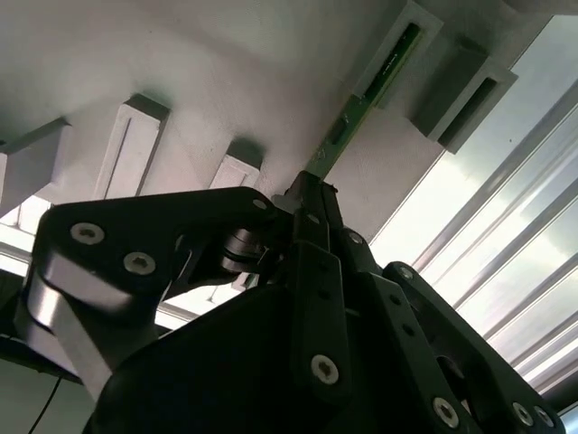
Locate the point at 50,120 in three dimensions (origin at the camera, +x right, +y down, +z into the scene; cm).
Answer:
(-10.9, -4.3, 16.3)

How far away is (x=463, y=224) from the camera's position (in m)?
0.198

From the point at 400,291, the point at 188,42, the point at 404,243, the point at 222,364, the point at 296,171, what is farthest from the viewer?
the point at 404,243

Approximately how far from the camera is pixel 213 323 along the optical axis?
7.3 cm

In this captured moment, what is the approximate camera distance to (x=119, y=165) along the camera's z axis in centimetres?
16.3

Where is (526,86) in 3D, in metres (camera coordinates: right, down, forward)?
(0.108, -0.058, 0.160)

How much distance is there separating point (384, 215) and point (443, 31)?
0.090 m

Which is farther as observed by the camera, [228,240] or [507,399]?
[228,240]

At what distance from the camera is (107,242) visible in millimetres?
74

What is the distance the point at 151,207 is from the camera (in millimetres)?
91

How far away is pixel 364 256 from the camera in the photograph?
122 millimetres

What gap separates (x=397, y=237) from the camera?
0.202 meters

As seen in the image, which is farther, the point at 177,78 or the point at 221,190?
the point at 177,78

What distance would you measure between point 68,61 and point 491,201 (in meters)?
0.214

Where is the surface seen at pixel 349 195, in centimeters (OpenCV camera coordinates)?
(3.1, -0.9, 18.3)

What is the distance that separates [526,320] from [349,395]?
233 mm

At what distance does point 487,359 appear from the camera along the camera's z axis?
0.093 metres

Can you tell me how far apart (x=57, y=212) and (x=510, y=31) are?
0.571 feet

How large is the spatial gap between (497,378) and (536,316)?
0.618ft

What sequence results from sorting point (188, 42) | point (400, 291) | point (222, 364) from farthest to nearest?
point (188, 42)
point (400, 291)
point (222, 364)

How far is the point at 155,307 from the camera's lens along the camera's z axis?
2.90 inches

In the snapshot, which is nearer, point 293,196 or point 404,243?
point 293,196

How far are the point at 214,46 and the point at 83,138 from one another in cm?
7.7
